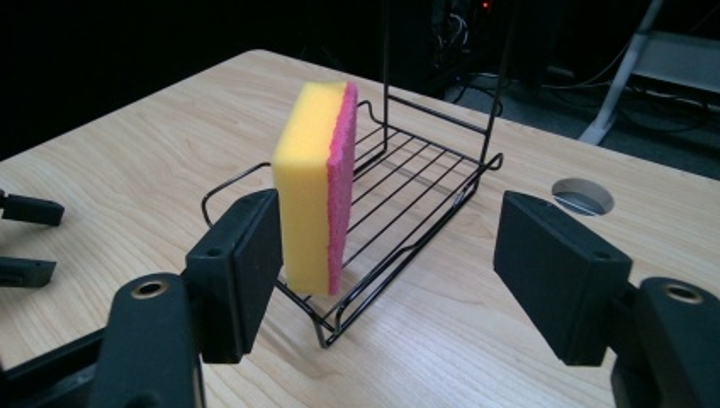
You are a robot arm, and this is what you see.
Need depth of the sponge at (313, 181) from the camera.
That's 156 millimeters.
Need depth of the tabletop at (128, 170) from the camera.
That's 400 millimeters.
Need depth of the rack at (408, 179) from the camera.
That's 359 millimeters.
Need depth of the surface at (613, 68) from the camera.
That's 1596 millimeters.
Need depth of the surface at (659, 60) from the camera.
That's 1235 millimeters.
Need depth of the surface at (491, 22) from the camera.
That's 1721 millimeters.
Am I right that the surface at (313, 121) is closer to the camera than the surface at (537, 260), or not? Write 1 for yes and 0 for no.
0
